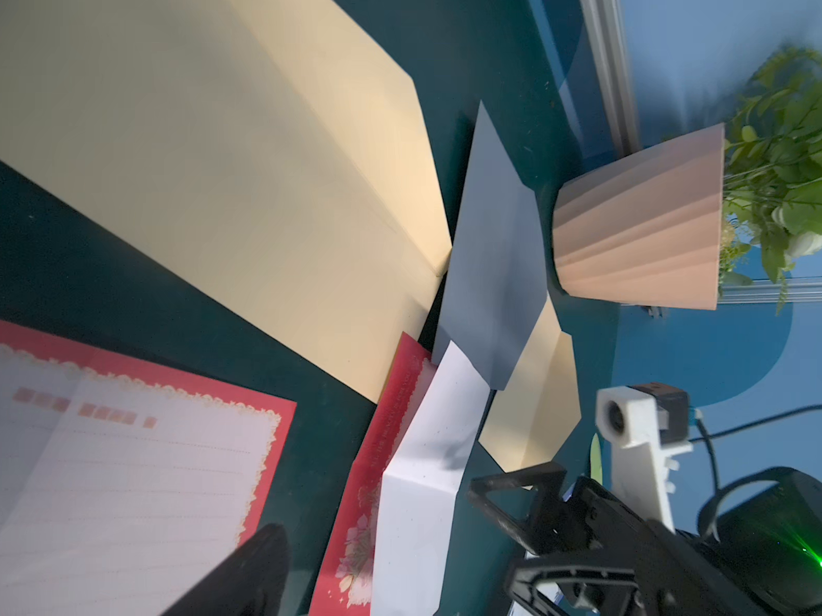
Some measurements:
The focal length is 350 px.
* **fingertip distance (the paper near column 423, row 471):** 18.5 cm
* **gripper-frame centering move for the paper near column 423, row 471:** 2.9 cm left and 12.7 cm down
